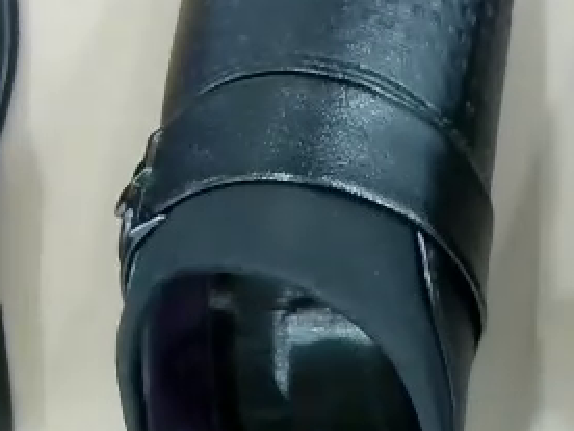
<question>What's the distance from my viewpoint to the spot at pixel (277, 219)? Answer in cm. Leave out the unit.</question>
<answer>12.4</answer>
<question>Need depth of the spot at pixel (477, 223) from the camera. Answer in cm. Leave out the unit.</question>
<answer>14.1</answer>
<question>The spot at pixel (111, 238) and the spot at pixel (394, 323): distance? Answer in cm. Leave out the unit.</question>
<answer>14.0</answer>
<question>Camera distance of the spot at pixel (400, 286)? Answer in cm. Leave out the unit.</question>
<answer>12.2</answer>
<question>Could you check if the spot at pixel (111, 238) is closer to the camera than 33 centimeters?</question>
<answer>yep</answer>
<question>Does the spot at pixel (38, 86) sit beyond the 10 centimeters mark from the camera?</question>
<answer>yep</answer>
